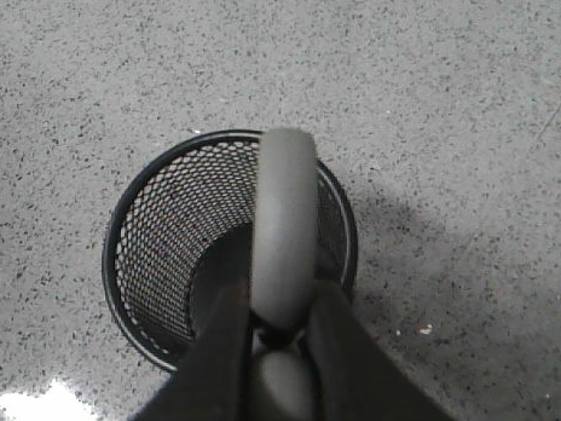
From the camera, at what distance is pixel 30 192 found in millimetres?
333

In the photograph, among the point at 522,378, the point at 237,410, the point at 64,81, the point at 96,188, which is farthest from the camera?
the point at 64,81

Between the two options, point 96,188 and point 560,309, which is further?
point 96,188

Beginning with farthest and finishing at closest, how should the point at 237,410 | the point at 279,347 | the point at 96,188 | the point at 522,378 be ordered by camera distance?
the point at 96,188
the point at 522,378
the point at 279,347
the point at 237,410

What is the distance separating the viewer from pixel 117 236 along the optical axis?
21.4cm

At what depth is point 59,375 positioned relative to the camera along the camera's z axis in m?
0.30

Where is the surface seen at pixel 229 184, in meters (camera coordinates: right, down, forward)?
(-0.022, -0.011, 0.255)

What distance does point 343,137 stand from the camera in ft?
1.06

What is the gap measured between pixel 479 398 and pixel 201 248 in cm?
14.4

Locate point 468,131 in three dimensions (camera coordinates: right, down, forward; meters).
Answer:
(0.101, -0.043, 0.318)

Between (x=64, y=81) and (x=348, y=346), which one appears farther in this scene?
(x=64, y=81)

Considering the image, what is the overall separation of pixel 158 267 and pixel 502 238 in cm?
16.7

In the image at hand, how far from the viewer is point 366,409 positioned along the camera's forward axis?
7.4 centimetres

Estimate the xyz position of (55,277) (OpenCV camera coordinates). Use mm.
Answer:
(-118, 35, 314)

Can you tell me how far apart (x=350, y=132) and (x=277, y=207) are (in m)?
0.24

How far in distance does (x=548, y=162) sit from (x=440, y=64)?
0.08 meters

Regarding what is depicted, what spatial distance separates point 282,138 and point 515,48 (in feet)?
0.92

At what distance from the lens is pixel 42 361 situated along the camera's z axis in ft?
0.98

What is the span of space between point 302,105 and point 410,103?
0.06 m

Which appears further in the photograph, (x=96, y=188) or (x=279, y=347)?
(x=96, y=188)

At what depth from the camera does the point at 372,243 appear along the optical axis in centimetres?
30.2

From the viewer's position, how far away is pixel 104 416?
287mm

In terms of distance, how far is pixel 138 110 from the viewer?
1.130ft
